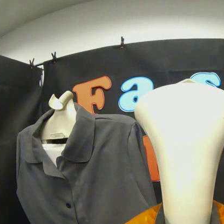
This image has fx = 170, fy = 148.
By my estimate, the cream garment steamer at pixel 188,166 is 10.2 cm from the camera.
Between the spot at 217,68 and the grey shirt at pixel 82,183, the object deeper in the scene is the spot at 217,68.
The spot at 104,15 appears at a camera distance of 146.5 cm.
